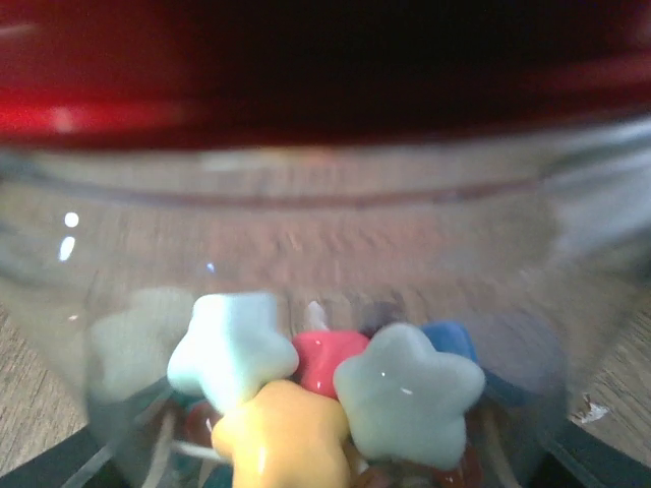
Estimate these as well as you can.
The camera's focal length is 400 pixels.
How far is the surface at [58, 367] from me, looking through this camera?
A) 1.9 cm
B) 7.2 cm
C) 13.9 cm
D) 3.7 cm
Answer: C) 13.9 cm
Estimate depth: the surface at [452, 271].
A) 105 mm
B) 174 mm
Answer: B) 174 mm
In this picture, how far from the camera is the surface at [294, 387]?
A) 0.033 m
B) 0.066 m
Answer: B) 0.066 m
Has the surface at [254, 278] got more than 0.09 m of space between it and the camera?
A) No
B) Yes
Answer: B) Yes
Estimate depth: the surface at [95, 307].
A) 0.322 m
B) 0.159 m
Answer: B) 0.159 m
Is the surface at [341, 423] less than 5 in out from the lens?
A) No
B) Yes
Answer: B) Yes
